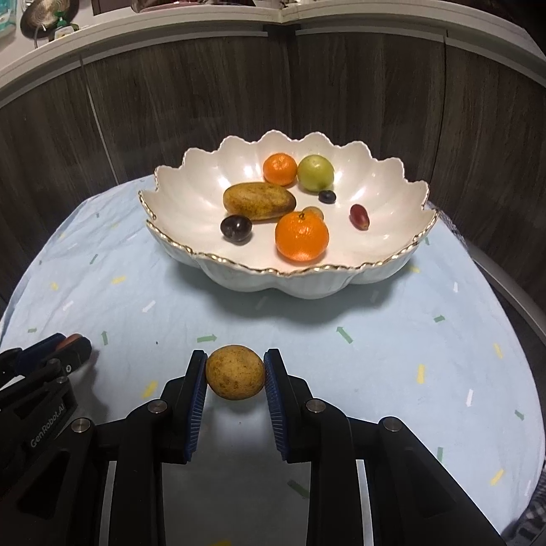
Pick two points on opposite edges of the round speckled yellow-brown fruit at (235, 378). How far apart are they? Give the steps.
Real span ≈ 2.5 cm
Opposite edges: (230, 344), (239, 400)
Span in the image = √((239 − 230)² + (400 − 344)²) = 57 px
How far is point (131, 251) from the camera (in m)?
0.276
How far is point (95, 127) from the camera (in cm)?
36.8
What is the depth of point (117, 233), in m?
0.305
